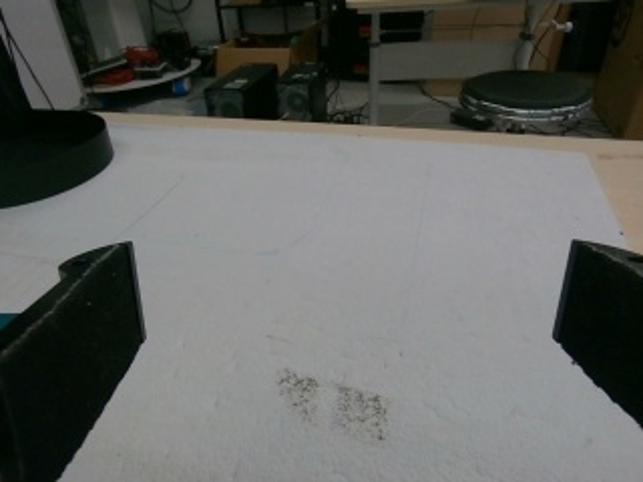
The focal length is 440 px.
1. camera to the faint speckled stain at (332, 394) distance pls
Looks like 7.5 inches.
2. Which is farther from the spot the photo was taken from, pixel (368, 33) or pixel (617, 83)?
Looks like pixel (368, 33).
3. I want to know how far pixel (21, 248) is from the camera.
The depth is 11.5 inches.
